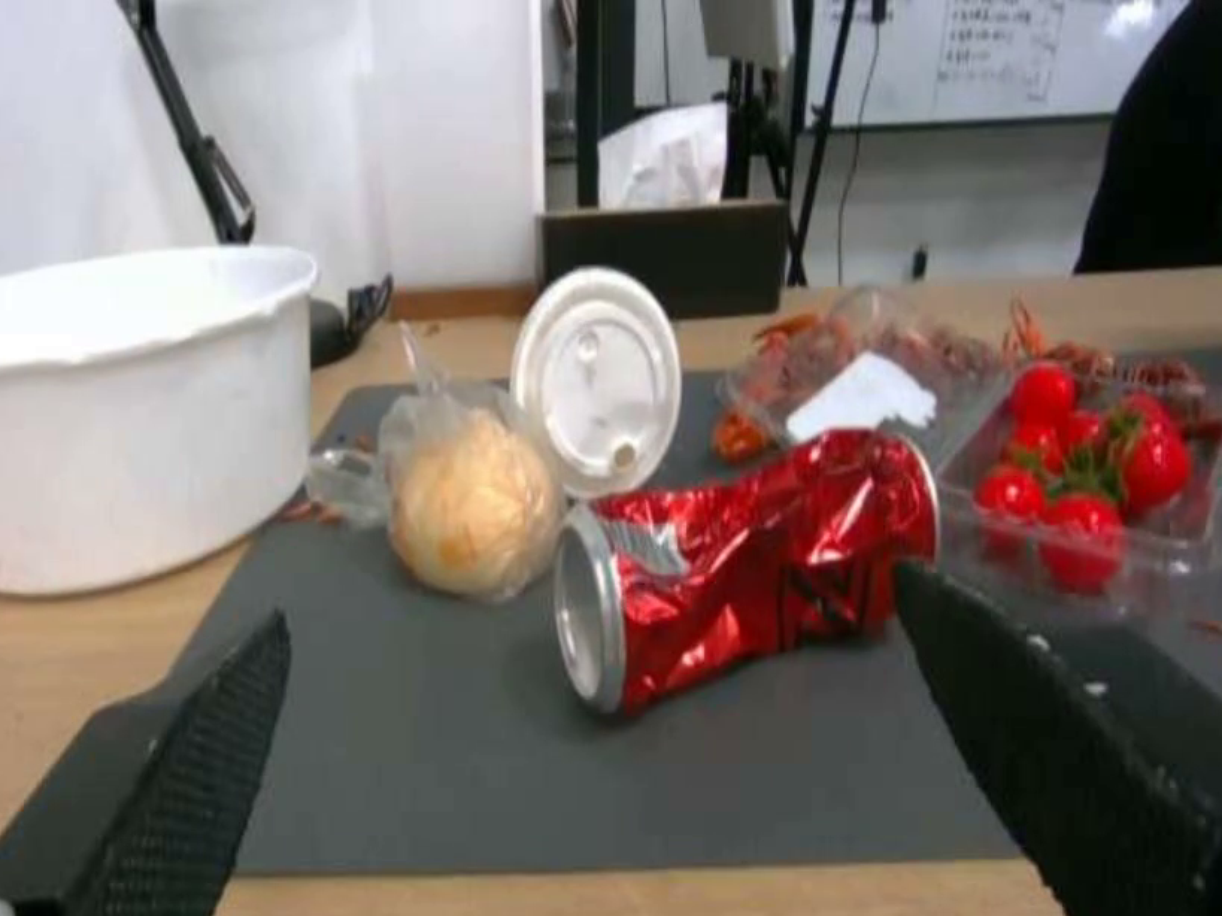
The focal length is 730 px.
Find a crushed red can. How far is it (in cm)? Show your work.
Position in the image: (682, 584)
Endpoints: (557, 622), (938, 510)
Size in the image = √((938 - 557)² + (622 - 510)²) = 397 px
Actual size ≈ 14.0 cm
Distance from the camera = focal length · actual size / size in the image = 730 · 14.0 / 397 = 25.7 cm
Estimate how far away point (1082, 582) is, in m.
0.288
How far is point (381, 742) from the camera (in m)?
0.255
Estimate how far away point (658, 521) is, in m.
0.262
